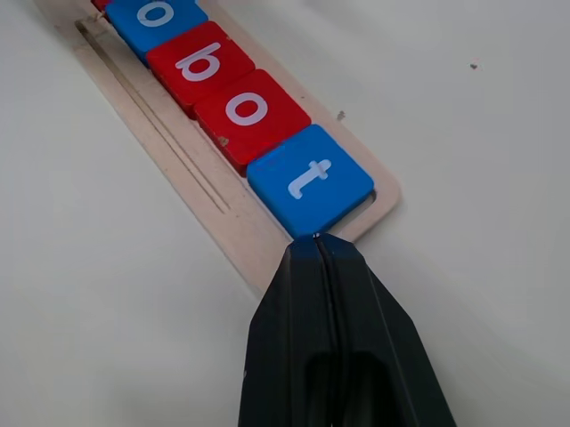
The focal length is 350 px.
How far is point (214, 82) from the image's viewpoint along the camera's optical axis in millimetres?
126

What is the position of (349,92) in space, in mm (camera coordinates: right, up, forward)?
(27, 49, 140)

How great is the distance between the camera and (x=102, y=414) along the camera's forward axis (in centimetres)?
9.6

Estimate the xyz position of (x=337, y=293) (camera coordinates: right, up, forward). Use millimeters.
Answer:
(11, -15, 68)

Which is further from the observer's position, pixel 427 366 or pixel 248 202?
pixel 248 202

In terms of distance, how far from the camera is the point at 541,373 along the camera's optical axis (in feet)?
0.334

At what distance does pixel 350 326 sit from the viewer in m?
0.061

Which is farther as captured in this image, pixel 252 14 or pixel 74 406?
pixel 252 14

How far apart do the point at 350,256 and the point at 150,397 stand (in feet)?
0.229

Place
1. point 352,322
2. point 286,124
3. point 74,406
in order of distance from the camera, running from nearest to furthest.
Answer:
1. point 352,322
2. point 74,406
3. point 286,124

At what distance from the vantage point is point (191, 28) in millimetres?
135

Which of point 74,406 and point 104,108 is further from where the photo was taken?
point 104,108

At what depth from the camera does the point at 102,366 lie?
0.100 m

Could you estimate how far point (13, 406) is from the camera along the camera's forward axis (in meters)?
0.096

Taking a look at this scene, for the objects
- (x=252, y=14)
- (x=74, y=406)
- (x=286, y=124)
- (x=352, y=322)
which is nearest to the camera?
(x=352, y=322)

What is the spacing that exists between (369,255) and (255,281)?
0.038 metres

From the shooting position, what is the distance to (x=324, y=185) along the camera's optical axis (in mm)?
113

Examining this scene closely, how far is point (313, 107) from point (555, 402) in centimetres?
11.9

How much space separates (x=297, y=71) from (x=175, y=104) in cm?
5.1

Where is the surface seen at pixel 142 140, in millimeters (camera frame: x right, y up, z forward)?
(-49, 26, 123)

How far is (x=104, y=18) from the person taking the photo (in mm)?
142

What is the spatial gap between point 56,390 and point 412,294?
108 millimetres

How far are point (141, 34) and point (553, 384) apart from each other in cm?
18.1
